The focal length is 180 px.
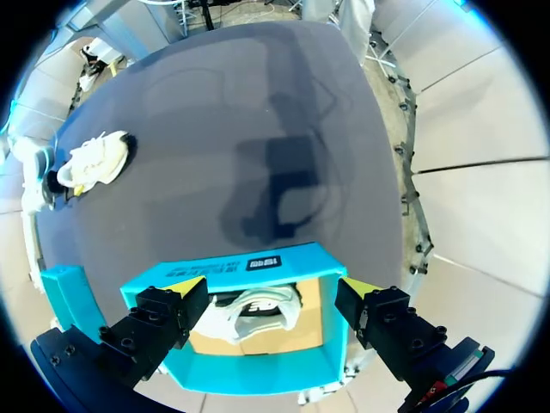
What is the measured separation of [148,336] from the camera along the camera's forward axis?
0.042 metres

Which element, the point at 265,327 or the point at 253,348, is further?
the point at 253,348

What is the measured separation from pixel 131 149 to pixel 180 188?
0.192 meters

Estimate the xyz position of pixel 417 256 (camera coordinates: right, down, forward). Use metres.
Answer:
(1.252, 0.404, 1.184)

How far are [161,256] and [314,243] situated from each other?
34.4cm

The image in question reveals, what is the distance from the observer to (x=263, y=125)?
34.4cm

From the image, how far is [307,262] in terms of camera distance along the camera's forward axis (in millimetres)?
261

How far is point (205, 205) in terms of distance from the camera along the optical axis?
1.142 ft

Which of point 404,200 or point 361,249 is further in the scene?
point 404,200

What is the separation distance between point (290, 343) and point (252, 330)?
18.2cm

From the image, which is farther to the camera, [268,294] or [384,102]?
[384,102]

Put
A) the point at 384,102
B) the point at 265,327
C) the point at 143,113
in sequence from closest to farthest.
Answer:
the point at 265,327, the point at 143,113, the point at 384,102

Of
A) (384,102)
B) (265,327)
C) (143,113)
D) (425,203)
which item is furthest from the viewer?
(384,102)

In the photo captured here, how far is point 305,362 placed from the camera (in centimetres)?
32.3

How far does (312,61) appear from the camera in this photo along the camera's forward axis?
33.7cm

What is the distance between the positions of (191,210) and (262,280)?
0.217m

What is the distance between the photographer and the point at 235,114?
34.0 centimetres

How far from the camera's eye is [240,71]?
0.332m

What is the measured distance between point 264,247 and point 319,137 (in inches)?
9.96

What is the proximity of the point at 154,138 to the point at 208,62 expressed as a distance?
23.7 centimetres

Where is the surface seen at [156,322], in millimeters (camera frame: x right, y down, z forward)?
(-46, 44, 50)

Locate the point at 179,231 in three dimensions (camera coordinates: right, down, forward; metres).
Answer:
(-0.202, 0.045, 0.349)

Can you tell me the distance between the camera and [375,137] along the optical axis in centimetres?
35.4
